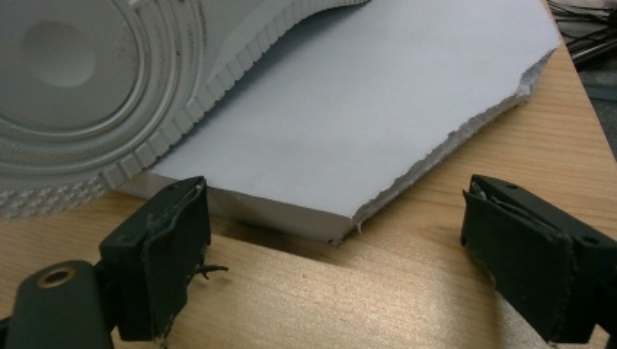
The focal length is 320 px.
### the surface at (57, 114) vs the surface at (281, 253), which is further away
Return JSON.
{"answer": "surface at (281, 253)"}

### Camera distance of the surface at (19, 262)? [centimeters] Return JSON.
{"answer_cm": 10.8}

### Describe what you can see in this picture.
A flat, pale board with a rough, torn-looking edge lies on a light wooden surface, and a grey object with curved ridges and a notched rim overlaps it at the upper left. Two dark, worn gripper fingers reach in from the left and right sides. Some dark cables are visible in the top right corner.

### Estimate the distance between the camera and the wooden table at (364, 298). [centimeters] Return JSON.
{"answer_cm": 9.3}

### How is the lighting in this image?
Rather dim, with soft shadows.

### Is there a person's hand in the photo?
No, there's no hand in view.

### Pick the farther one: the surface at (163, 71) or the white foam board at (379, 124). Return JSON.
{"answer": "white foam board at (379, 124)"}

